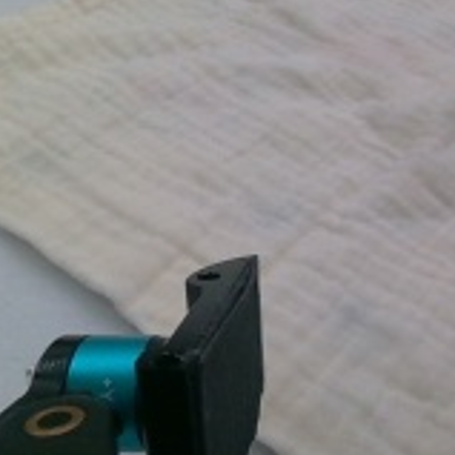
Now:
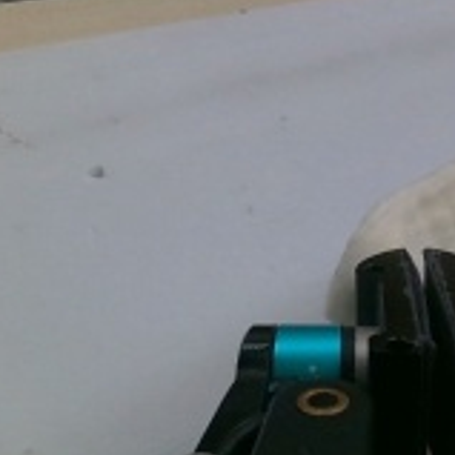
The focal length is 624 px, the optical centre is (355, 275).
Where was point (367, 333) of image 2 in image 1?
on the gripper
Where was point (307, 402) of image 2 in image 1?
on the gripper
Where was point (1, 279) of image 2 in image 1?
out of view
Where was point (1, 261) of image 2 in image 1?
out of view
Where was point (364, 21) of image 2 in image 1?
out of view
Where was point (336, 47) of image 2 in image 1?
out of view
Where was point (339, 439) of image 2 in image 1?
on the gripper
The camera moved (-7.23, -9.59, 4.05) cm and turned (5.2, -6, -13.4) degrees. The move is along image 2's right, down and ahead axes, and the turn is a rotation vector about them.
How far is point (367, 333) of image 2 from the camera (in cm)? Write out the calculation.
Same point in image 1: it moves with the camera, so can't triangulate
Depth by eye ≈ 9.0 cm
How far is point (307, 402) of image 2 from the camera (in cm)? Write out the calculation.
Same point in image 1: it moves with the camera, so can't triangulate
Depth by eye ≈ 7.3 cm
